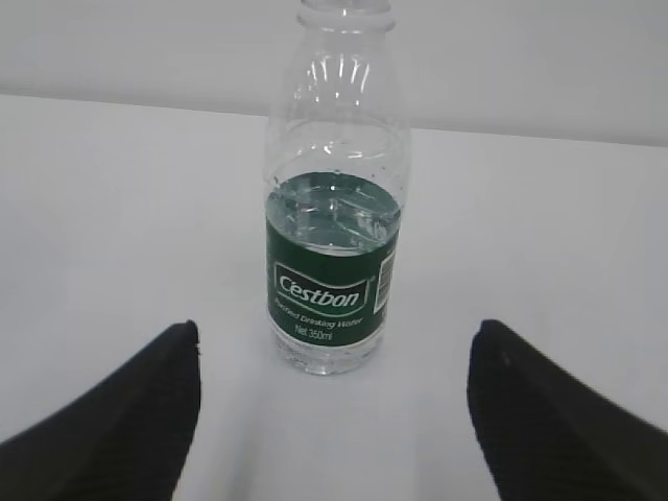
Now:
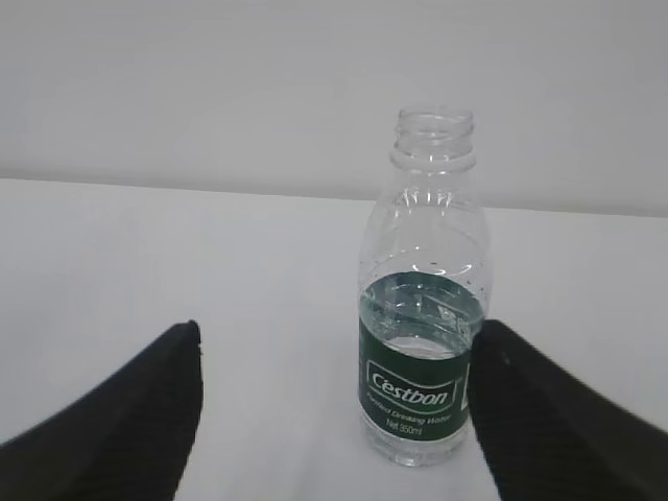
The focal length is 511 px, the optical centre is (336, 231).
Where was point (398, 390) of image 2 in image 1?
[306, 292]
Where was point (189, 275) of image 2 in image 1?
[84, 186]
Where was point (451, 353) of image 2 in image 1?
[363, 249]
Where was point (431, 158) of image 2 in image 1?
[344, 12]
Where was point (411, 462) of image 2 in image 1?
[322, 370]
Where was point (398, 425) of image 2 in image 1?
[307, 330]
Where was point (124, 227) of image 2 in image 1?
[8, 134]
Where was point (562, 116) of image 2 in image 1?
[492, 29]
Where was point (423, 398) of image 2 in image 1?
[333, 299]
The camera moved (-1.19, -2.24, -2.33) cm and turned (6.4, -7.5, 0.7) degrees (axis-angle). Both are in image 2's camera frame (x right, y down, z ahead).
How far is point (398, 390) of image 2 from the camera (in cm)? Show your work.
Match in image 1: (306, 292)
Lens distortion: small
Without the rotation = (306, 292) rotated by (-6.4, 7.5, -0.7) degrees = (374, 351)
Shift in y = 351 - 390 = -39 px
Pixels from centre = 351 - 231 = 120 px
Depth = (focal length * move down - pixels from centre * move ahead) / shift = (511 * (-2.24) - 120 * (-2.33)) / (-39) = (-1144.64 - (-279.6)) / (-39) = -865.04 / (-39) = 22.2 cm
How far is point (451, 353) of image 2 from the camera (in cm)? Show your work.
Match in image 1: (363, 249)
Lens distortion: small
Without the rotation = (363, 249) rotated by (-6.4, 7.5, -0.7) degrees = (432, 307)
Shift in y = 307 - 353 = -46 px
Pixels from centre = 307 - 231 = 76 px
Depth = (focal length * move down - pixels from centre * move ahead) / shift = (511 * (-2.24) - 76 * (-2.33)) / (-46) = (-1144.64 - (-177.08)) / (-46) = -967.56 / (-46) = 21.0 cm
